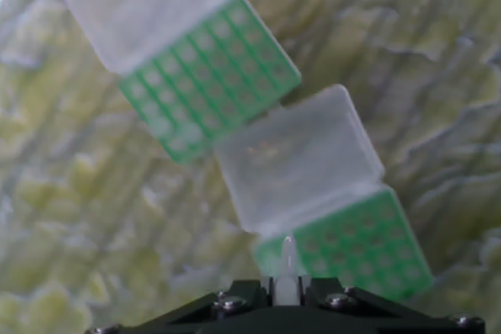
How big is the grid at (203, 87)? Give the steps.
True size ~ 11.9 cm
Endpoints: (149, 127), (272, 37)
Size in pixels = sqrt((272 - 149)**2 + (127 - 37)**2) = 152 px
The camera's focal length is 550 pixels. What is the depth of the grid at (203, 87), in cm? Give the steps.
Distance = focal length * true size / size in pixels = 550 * 11.9 / 152 = 43.1 cm
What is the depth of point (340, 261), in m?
0.450
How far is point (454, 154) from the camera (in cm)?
57.3
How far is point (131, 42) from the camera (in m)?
0.567
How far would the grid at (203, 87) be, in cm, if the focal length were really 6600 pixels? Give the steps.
Distance = focal length * true size / size in pixels = 6600 * 11.9 / 152 = 516.7 cm
